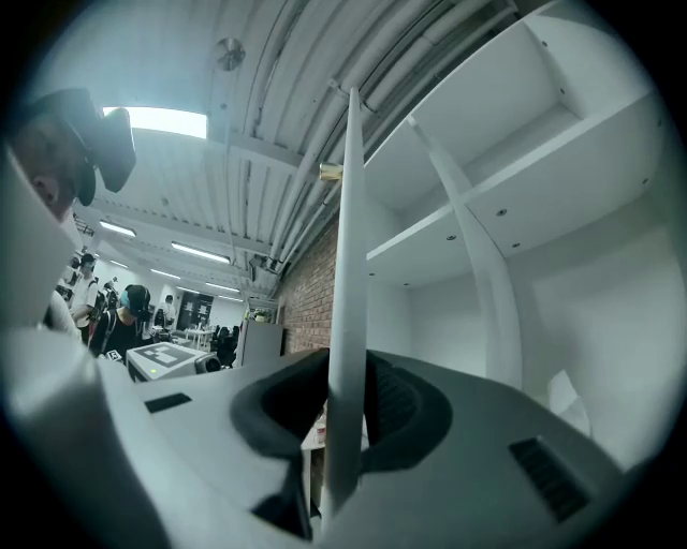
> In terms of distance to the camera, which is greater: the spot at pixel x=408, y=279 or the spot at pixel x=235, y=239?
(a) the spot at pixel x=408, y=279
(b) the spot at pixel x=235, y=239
b
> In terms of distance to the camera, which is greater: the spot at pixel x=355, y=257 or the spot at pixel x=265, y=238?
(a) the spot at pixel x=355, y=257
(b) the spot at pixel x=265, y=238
b
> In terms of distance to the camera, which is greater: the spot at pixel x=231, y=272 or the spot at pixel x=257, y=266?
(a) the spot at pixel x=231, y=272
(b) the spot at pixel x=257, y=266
a
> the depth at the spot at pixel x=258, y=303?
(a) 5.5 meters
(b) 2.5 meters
b
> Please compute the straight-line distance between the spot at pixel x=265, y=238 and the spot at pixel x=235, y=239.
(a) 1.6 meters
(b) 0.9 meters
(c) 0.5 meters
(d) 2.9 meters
c
